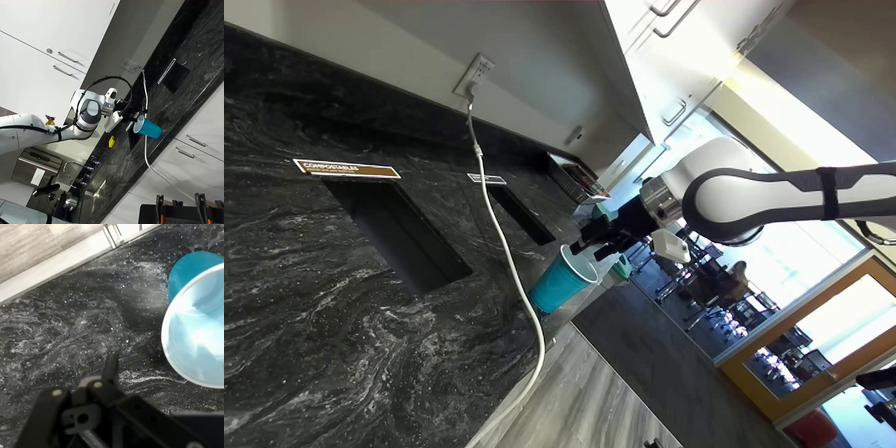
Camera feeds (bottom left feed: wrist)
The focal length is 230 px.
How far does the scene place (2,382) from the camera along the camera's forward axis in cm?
35.1

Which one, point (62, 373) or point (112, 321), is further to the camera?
point (62, 373)

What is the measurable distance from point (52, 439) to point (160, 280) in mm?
207

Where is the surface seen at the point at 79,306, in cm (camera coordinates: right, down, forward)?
(-3.7, -3.5, 27.6)

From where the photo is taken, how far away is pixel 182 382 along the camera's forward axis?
1.052 feet

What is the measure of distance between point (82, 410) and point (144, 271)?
0.582 feet

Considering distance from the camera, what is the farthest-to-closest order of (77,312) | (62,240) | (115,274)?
(62,240), (77,312), (115,274)

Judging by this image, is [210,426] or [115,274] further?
[115,274]

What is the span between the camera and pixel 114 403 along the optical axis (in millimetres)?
95

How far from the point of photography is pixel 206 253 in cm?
21.4

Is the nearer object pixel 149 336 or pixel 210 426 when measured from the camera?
pixel 210 426

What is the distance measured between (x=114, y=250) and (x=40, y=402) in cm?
18.3

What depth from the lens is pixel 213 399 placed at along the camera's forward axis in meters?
0.333

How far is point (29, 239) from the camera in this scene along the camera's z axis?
98.5 cm

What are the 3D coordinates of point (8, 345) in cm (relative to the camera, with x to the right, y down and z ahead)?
(-13.5, 1.3, 31.6)

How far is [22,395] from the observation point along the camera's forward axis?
36.1 centimetres

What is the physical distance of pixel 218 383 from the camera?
18.8 cm

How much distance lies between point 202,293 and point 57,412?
210 mm

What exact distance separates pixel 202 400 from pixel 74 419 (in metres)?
0.279

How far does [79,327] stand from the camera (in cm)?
29.1

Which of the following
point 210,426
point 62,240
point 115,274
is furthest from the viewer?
point 62,240

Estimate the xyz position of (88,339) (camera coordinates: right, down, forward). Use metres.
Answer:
(-0.029, 0.004, 0.298)

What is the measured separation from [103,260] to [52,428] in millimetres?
196
